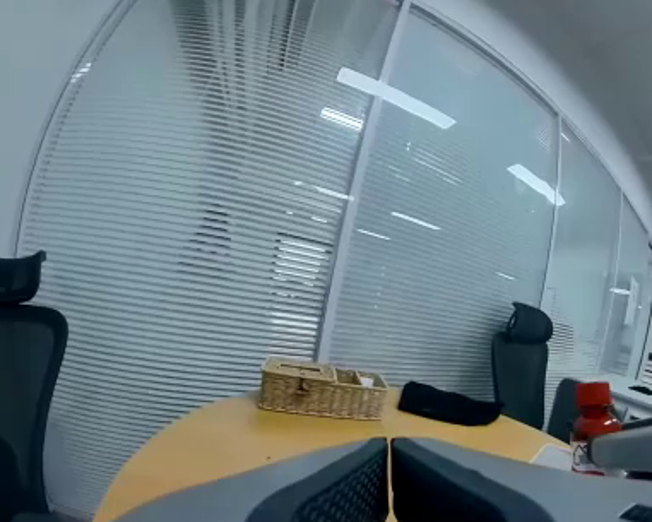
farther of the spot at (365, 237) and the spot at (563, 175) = The spot at (563, 175).
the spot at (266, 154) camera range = 78.3 centimetres.
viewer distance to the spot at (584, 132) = 116.9 centimetres.
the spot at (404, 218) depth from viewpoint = 85.7 centimetres.
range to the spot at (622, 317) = 129.1 centimetres.
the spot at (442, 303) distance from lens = 87.5 centimetres.
